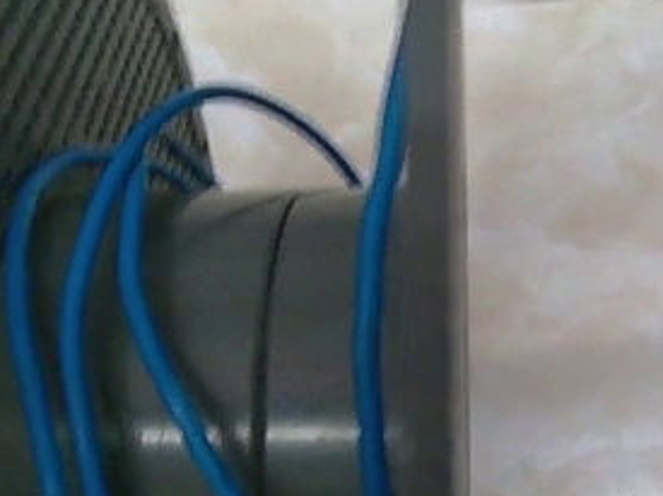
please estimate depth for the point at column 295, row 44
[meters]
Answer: 0.288 meters
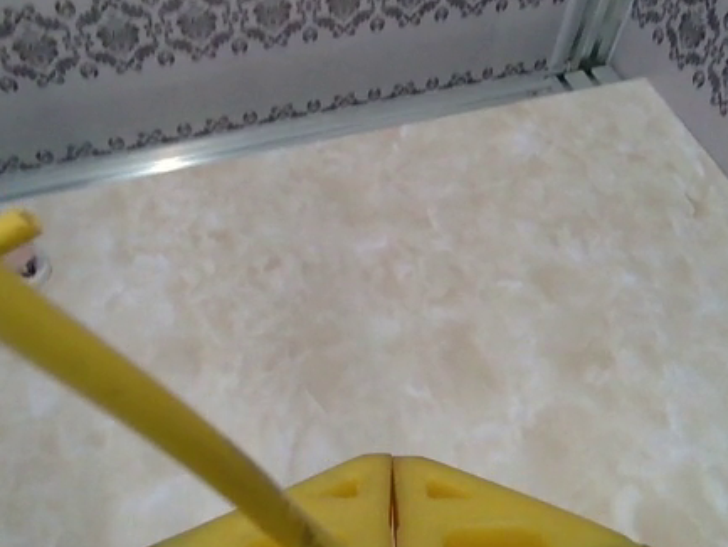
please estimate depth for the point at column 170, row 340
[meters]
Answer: 0.434 meters
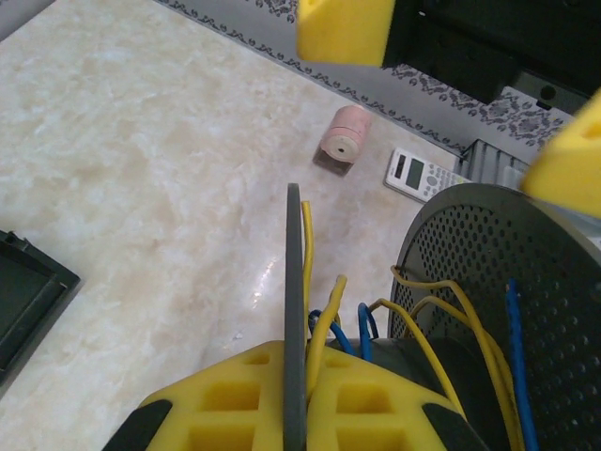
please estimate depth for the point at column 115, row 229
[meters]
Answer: 0.454 meters
